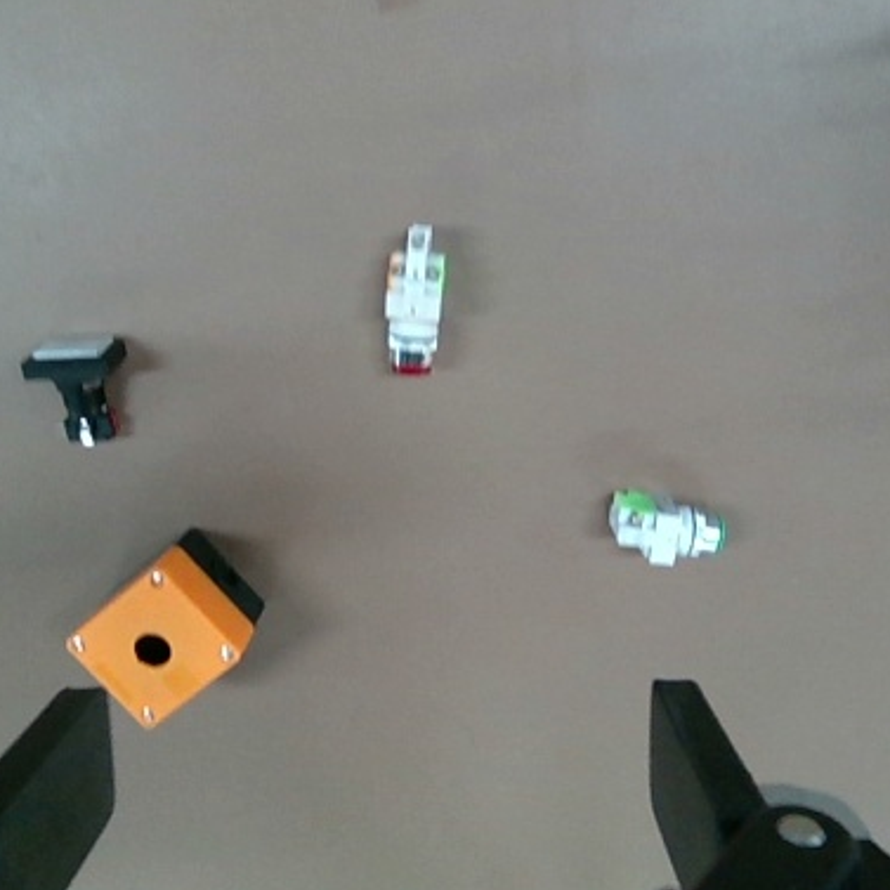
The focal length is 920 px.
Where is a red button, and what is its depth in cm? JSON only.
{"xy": [416, 296], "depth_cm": 49.9}
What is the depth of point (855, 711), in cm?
57.6
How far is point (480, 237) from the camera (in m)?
0.524
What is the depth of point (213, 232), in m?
0.531
